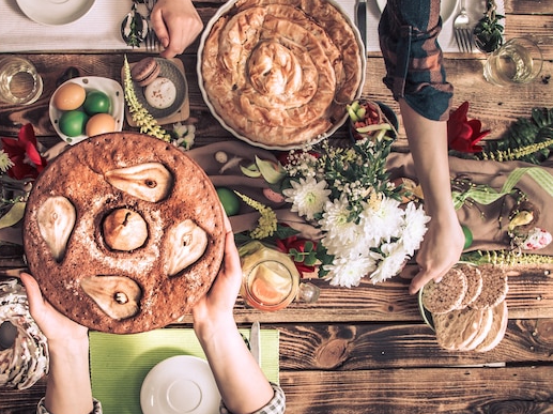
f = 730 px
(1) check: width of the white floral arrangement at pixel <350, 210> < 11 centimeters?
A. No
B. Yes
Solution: A. No
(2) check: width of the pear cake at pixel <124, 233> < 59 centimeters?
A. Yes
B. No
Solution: A. Yes
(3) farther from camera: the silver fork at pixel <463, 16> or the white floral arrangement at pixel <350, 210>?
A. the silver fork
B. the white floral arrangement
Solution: A. the silver fork
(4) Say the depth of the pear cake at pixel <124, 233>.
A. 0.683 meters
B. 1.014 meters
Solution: B. 1.014 meters
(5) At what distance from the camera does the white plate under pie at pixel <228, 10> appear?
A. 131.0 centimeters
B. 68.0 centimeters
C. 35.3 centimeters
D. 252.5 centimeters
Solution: A. 131.0 centimeters
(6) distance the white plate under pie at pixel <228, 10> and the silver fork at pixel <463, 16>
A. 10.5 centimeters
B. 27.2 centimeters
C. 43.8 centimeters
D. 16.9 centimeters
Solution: C. 43.8 centimeters
